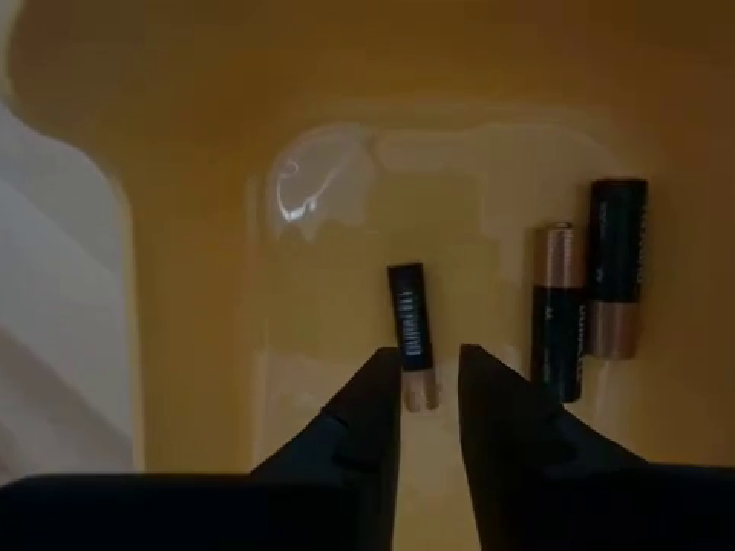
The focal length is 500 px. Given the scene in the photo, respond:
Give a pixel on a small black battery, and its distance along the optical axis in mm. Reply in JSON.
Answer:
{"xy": [411, 335], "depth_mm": 145}

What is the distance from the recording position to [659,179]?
139 millimetres

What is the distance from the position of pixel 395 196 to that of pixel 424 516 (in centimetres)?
10.1

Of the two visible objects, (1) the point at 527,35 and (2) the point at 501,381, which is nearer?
(2) the point at 501,381

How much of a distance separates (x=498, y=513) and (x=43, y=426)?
0.547ft

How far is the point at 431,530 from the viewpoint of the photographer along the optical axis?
0.517ft

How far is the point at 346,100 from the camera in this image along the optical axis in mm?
143

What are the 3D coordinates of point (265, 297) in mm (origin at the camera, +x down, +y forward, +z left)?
(7, 156, 32)

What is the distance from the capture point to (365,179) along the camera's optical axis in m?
0.148

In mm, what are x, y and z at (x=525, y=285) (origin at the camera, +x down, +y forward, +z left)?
(3, 146, -46)

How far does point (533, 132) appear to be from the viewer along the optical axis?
14.1cm

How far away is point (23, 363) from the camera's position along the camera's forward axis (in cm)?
17.0

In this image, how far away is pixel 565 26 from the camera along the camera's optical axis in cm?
13.2

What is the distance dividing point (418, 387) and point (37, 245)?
132 mm

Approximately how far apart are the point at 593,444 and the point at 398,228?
96 millimetres

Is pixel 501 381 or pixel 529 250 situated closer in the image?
pixel 501 381

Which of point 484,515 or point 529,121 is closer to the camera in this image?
point 484,515

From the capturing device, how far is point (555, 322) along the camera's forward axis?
0.137 metres
